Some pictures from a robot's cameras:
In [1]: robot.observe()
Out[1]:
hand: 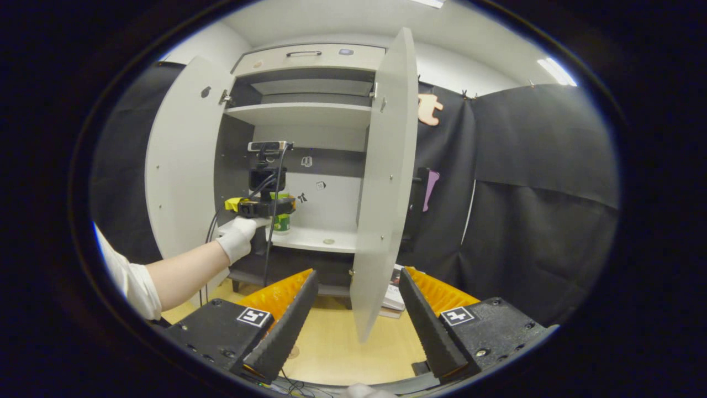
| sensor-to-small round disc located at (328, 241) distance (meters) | 0.532 |
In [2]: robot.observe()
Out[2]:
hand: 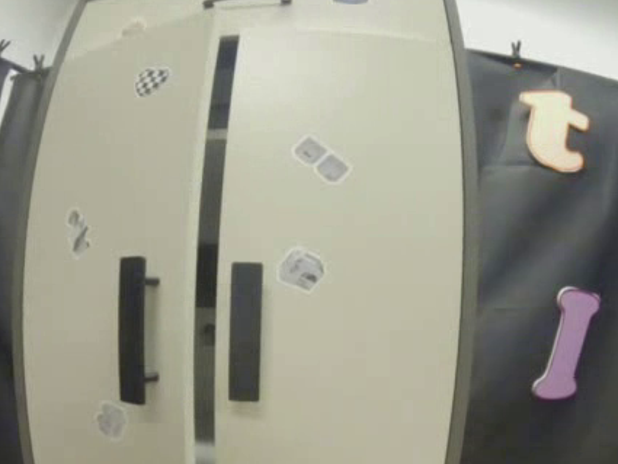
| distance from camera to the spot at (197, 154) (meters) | 0.403 |
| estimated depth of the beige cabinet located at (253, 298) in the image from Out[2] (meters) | 0.406 |
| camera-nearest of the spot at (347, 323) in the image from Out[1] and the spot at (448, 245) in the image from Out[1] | spot at (347, 323) in the image from Out[1] |
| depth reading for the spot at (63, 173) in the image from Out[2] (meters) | 0.444 |
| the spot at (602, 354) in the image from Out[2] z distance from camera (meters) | 0.928 |
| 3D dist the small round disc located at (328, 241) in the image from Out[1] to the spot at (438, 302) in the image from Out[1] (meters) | 0.472 |
